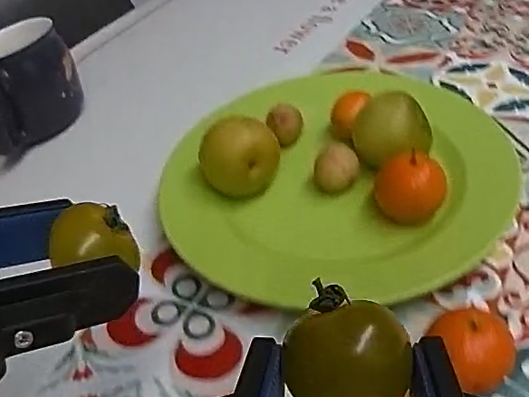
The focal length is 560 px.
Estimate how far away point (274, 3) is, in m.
0.601
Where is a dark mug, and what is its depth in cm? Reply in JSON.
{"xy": [28, 80], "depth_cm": 38.2}
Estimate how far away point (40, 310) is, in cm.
11.9
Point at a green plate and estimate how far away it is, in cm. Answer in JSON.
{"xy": [264, 248], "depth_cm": 30.7}
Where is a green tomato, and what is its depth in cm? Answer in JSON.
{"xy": [89, 231], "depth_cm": 14.6}
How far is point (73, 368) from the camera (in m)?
0.258
